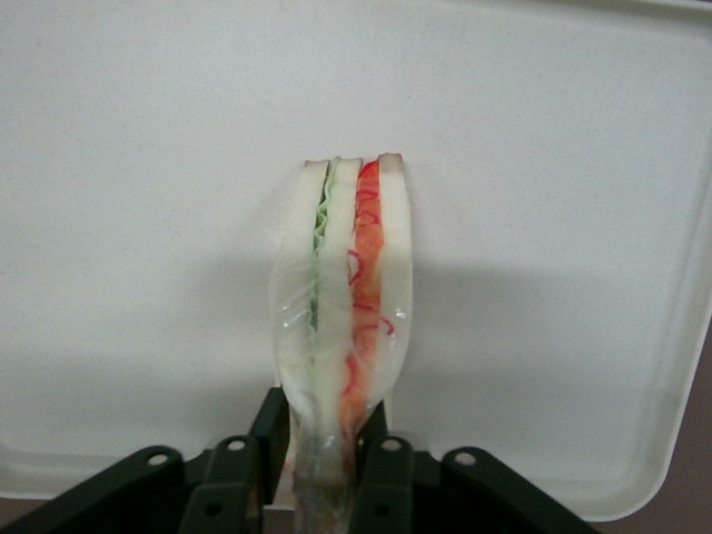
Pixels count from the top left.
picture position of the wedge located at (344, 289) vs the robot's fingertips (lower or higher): Higher.
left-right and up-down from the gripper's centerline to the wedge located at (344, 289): Right 1 centimetre, up 5 centimetres.
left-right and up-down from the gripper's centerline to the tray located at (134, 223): Left 9 centimetres, up 7 centimetres.
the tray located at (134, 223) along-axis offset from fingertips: 5 centimetres.
